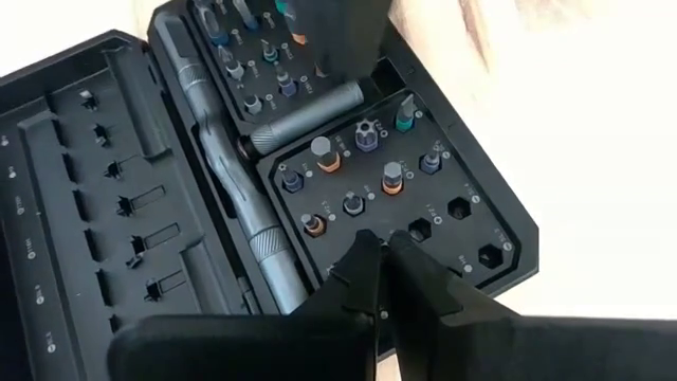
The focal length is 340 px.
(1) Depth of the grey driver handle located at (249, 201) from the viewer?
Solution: Around 123 mm.
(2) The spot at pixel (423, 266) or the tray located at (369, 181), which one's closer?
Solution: The spot at pixel (423, 266), I think.
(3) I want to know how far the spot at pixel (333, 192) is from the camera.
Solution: Depth: 125 mm.
